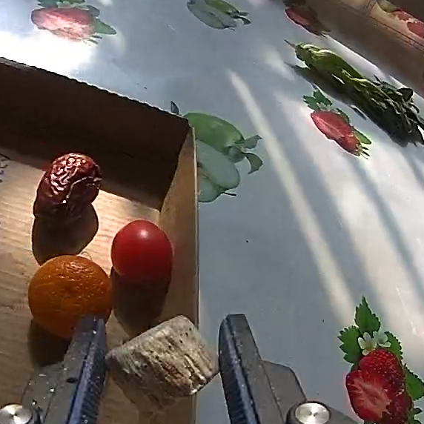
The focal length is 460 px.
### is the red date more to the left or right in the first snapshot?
left

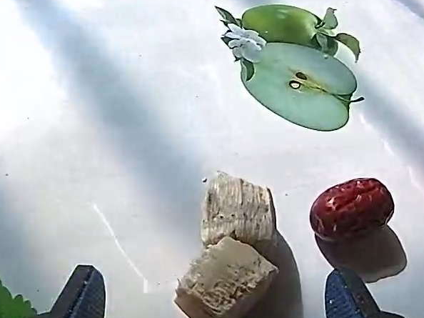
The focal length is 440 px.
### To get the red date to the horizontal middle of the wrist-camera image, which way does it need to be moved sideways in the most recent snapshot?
left

